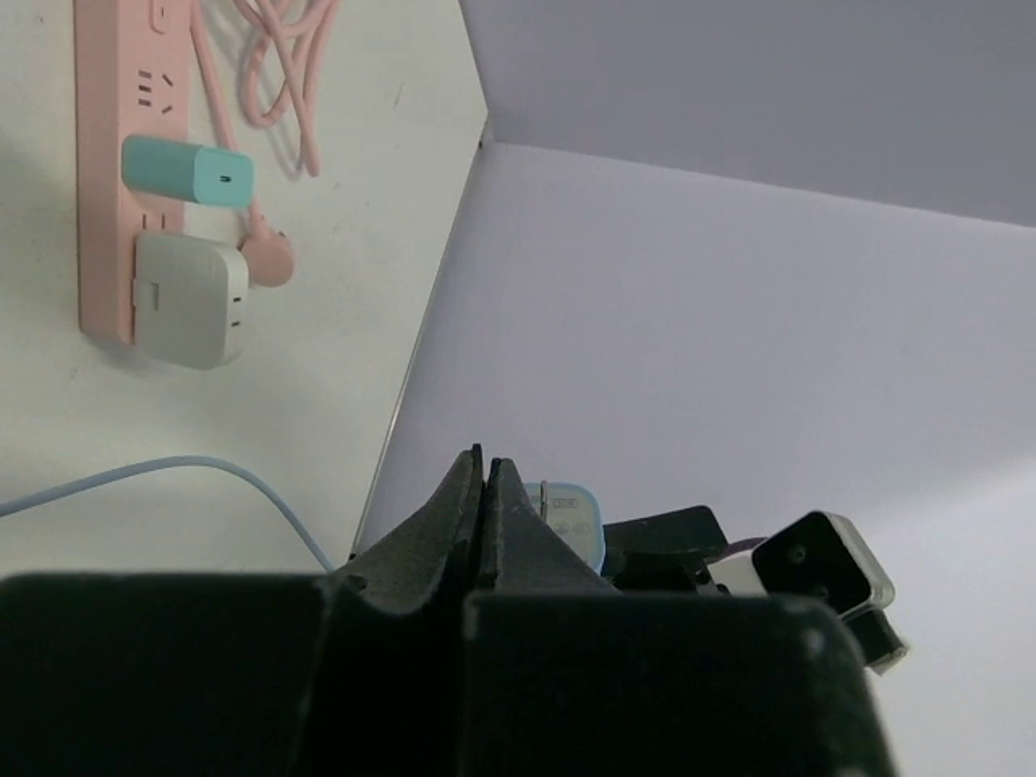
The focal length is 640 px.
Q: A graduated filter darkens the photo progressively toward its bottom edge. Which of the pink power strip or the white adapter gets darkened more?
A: the white adapter
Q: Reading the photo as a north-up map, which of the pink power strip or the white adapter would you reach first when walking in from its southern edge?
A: the white adapter
